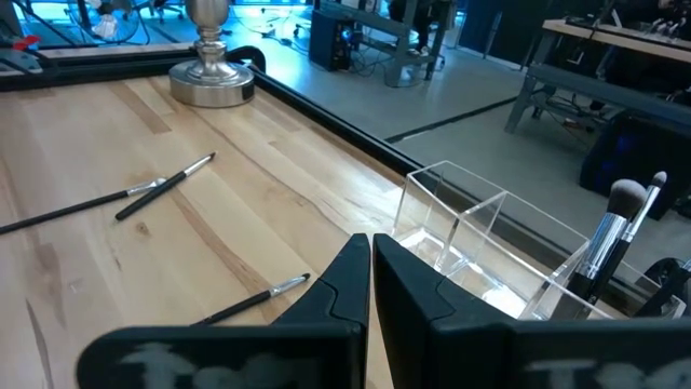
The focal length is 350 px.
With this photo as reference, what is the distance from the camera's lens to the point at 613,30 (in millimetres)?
2228

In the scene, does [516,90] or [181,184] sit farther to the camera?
[516,90]

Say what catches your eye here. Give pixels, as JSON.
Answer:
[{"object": "holder", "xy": [464, 231]}]

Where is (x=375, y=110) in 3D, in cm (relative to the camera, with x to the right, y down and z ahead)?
(25.3, -63.6, 278.0)

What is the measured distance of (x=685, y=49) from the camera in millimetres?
1949

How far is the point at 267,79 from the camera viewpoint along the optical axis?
60.6cm

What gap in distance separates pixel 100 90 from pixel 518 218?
0.60 m

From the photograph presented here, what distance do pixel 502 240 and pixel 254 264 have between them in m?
0.25

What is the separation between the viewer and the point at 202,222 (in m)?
0.32

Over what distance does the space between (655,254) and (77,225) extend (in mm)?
2339

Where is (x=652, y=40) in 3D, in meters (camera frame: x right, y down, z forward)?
(1.839, -0.893, 2.062)

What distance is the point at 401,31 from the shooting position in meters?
3.17

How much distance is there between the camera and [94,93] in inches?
20.01

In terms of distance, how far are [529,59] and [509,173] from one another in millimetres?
2840

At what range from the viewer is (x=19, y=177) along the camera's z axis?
335 mm

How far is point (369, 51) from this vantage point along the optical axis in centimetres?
375.5

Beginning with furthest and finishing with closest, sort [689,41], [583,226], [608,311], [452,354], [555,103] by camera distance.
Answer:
[555,103], [689,41], [583,226], [608,311], [452,354]

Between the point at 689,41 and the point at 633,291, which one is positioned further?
the point at 689,41
